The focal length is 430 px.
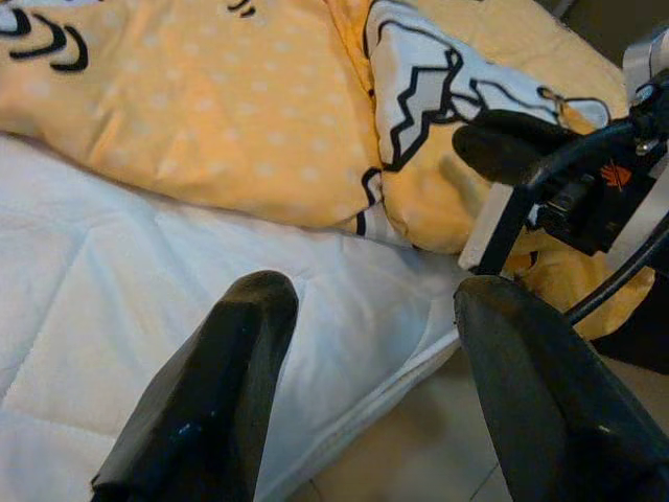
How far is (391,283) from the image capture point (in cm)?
28.5

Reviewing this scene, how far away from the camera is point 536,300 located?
80mm

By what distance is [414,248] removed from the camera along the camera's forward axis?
302 millimetres

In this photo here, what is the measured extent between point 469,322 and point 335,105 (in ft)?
0.725

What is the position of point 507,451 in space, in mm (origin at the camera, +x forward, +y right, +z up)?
(79, 32, -37)

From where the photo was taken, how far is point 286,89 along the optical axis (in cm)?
28.0

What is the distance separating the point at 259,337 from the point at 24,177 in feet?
0.677

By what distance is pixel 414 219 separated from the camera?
26.2 cm

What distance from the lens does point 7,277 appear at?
189 mm

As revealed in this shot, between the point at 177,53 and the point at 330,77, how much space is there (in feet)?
0.332

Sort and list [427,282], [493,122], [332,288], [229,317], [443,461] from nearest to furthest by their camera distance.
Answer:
1. [229,317]
2. [493,122]
3. [332,288]
4. [427,282]
5. [443,461]

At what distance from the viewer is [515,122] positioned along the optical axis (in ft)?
0.687

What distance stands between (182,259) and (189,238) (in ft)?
0.043

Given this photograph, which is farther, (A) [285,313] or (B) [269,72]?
(B) [269,72]

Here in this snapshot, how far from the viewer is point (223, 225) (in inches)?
9.52

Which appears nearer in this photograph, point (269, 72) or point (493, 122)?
point (493, 122)

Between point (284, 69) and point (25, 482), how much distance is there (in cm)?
26.2

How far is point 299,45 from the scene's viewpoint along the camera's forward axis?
30.5 centimetres

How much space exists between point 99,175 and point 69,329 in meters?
0.086

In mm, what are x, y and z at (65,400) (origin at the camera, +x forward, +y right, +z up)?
(182, -118, -64)

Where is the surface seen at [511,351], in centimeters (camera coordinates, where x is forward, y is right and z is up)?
(7.5, 3.1, -1.8)

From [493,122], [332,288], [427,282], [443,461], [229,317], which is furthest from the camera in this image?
[443,461]

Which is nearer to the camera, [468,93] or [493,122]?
[493,122]
